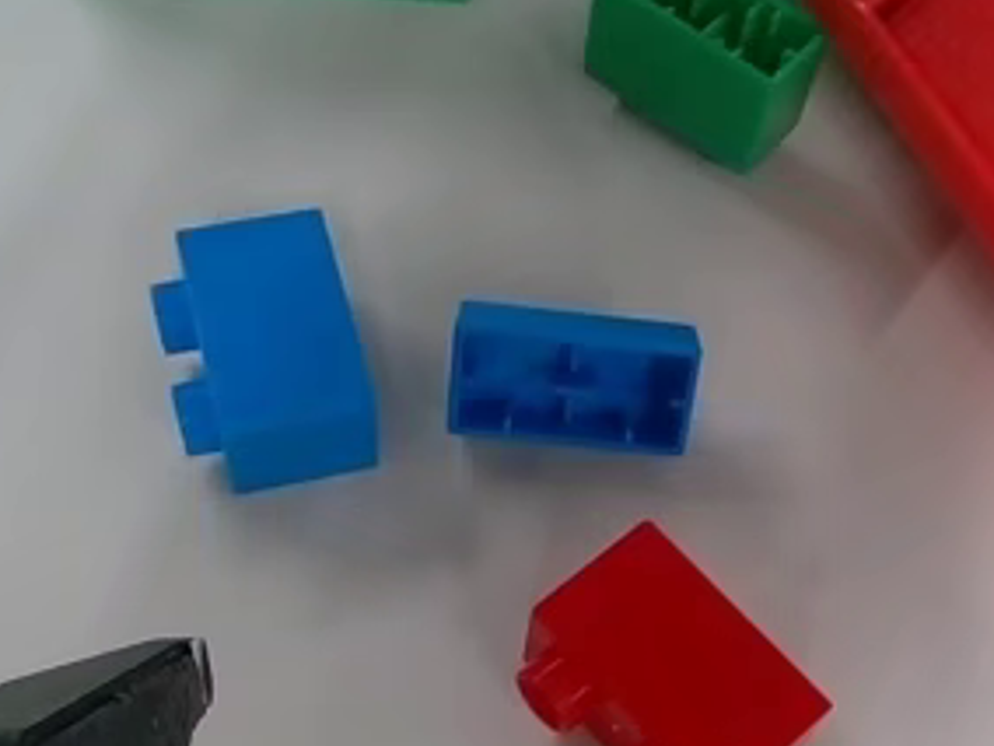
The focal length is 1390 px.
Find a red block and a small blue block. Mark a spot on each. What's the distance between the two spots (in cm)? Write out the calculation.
Red block: at (645, 663), depth ≈ 16.4 cm
Small blue block: at (551, 376), depth ≈ 18.3 cm
Offset in the image plane ≈ 3.8 cm
Depth offset = 18.3 - 16.4 = 1.9 cm
Total distance = sqrt(offset in the image plane^2 + depth offset^2) = sqrt(3.8^2 + 1.9^2) = 4.2 cm
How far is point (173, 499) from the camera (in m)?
0.180
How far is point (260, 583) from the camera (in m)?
0.176
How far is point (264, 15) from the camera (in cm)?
21.6
